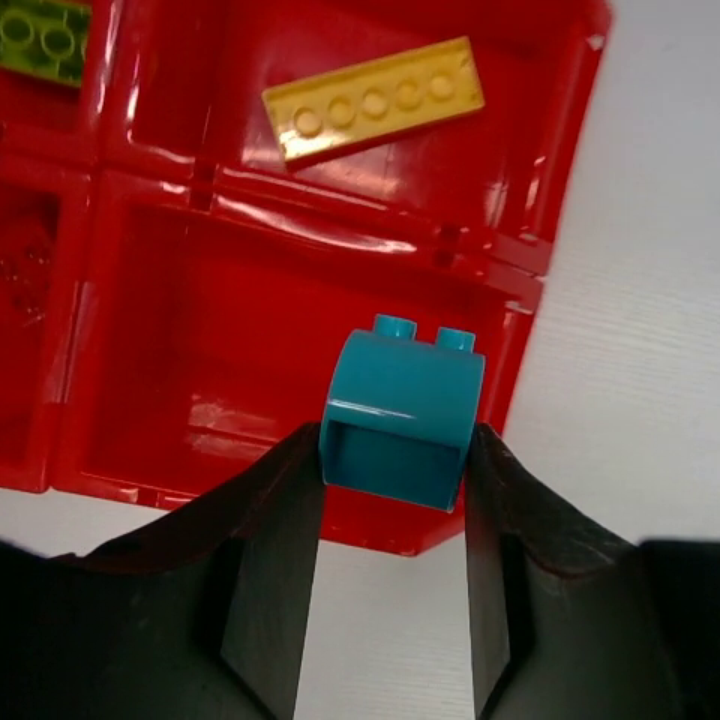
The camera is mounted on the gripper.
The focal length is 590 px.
Report the depth value at the lime brick at 29,32. Reply in plain English.
Its depth is about 0.235 metres.

Report the depth value at the yellow plate. Reply in plain English.
Its depth is about 0.263 metres.

Report the depth value at the teal brick at 404,398. Reply in plain English.
Its depth is about 0.133 metres.

Does a 0.02 metres opening suffice to grasp the teal brick at 404,398 across its width?
Nope.

